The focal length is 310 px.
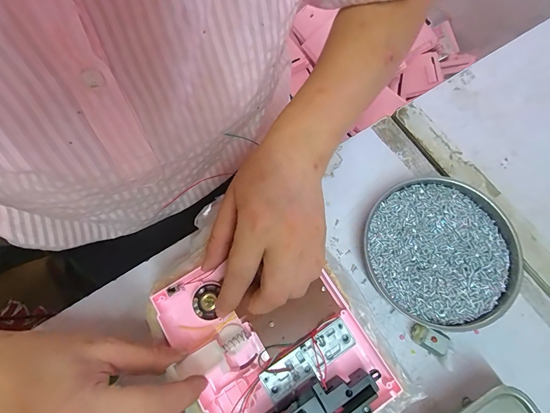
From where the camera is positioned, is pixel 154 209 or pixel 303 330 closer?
pixel 303 330

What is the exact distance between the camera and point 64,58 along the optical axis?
17.2 centimetres

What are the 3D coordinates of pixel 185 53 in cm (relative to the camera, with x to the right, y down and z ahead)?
(-5.5, -9.5, 19.2)

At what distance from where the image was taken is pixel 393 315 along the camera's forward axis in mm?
285

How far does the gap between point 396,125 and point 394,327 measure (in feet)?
0.690

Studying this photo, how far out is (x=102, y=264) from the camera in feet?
2.879

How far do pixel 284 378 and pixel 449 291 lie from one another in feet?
0.532

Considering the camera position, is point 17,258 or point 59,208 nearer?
point 59,208

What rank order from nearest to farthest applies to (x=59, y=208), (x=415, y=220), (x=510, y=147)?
(x=59, y=208) → (x=415, y=220) → (x=510, y=147)

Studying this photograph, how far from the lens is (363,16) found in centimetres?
26.8

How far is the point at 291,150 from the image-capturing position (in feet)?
0.797

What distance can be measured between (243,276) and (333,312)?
0.085m

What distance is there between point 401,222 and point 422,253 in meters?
0.034

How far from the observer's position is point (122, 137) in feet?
0.689

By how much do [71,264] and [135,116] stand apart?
0.797m

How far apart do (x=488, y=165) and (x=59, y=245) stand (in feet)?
1.439

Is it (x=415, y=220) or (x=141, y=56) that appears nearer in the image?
(x=141, y=56)

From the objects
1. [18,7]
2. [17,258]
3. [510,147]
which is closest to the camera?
[18,7]

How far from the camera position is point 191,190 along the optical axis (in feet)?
1.054

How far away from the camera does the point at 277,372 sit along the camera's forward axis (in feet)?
0.770

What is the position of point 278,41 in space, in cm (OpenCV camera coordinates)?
(0.3, -12.2, 23.0)

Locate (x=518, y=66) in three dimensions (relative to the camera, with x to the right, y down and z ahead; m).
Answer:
(0.284, -0.163, 0.364)

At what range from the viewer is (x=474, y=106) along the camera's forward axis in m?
0.348
